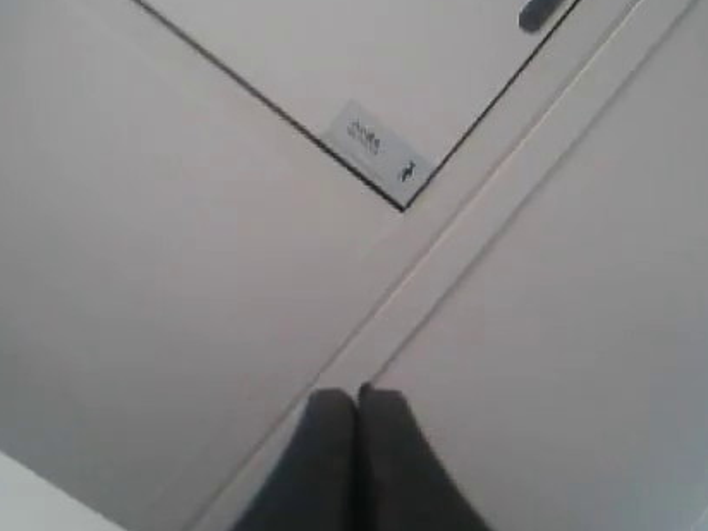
> Distance from camera to the surface at [4, 521]: does it exceed 98 centimeters?
(A) Yes
(B) No
(B)
> Distance from camera to the surface at [559, 148]: does it exceed 200 centimeters?
(A) No
(B) Yes
(A)
> Distance from camera to the surface at [353, 222]: does it exceed 260 centimeters?
(A) Yes
(B) No
(B)
> Distance from camera to the surface at [634, 279]: does it exceed 210 centimeters?
(A) No
(B) Yes
(A)
> Distance from camera to the surface at [480, 158]: does it exceed 300 centimeters?
(A) Yes
(B) No
(B)
> Distance from camera to the surface at [136, 215]: does it exceed 230 centimeters?
(A) No
(B) Yes
(A)
